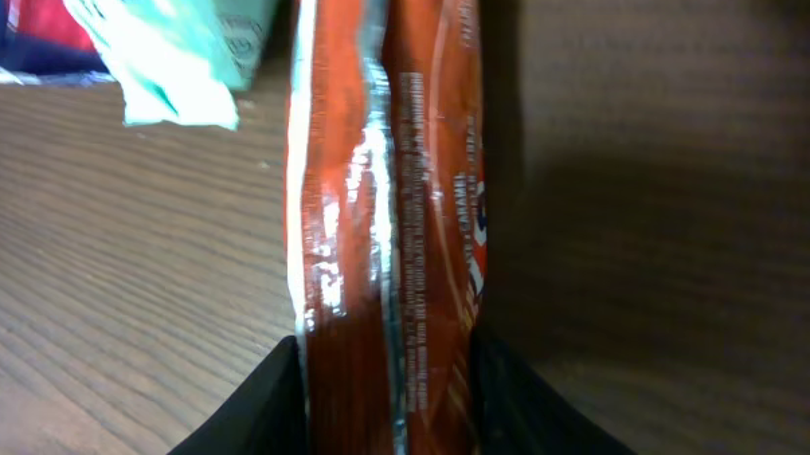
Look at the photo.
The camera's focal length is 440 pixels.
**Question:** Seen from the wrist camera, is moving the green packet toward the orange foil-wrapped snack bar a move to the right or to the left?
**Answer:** right

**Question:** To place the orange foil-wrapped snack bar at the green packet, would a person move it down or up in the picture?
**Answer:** up

